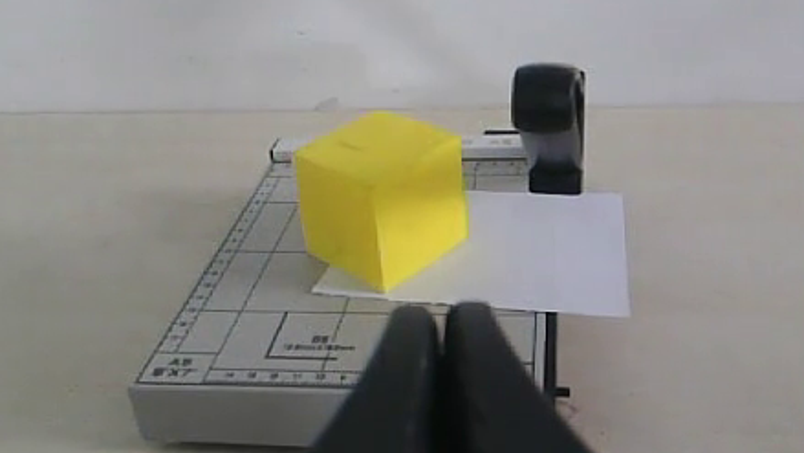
<question>Is the width of the yellow cube above 110 millimeters?
Options: Yes | No</question>
<answer>No</answer>
<question>How far is the board seen at <257, 362> to the paper seen at <539, 252>?
Options: 315 millimeters | 68 millimeters | 146 millimeters | 31 millimeters</question>
<answer>146 millimeters</answer>
